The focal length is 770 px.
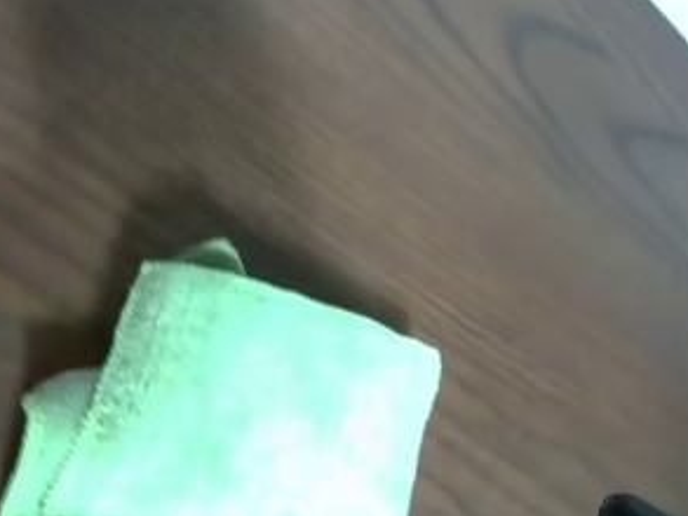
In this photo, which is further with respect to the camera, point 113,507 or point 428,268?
point 428,268

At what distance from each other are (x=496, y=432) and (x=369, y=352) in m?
0.141

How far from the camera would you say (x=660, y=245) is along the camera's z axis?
0.514 m

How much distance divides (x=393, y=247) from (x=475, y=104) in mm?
97

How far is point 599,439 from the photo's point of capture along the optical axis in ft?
1.495

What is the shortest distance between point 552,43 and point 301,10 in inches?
7.13

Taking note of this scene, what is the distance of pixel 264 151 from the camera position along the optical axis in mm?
312

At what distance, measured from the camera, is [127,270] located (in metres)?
0.268

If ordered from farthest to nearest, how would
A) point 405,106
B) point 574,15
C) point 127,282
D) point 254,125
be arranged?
point 574,15
point 405,106
point 254,125
point 127,282

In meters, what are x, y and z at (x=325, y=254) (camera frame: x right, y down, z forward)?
(-0.009, -0.001, 0.329)

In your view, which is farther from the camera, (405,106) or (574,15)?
(574,15)

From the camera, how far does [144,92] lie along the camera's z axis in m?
0.277

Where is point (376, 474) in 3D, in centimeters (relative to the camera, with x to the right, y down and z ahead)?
(1.1, 8.0, 28.5)

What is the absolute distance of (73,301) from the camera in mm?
254

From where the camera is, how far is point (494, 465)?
39.4 centimetres

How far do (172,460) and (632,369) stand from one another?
0.333m

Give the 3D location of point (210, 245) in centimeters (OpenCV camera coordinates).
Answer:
(-5.0, -0.5, 28.0)

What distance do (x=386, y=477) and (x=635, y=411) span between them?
9.75 inches

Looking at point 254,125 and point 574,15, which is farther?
point 574,15

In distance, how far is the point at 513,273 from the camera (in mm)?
413

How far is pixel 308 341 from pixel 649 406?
1.010 ft

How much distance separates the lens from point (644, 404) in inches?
19.28

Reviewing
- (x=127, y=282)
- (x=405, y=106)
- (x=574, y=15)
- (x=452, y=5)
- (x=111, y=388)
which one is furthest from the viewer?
(x=574, y=15)
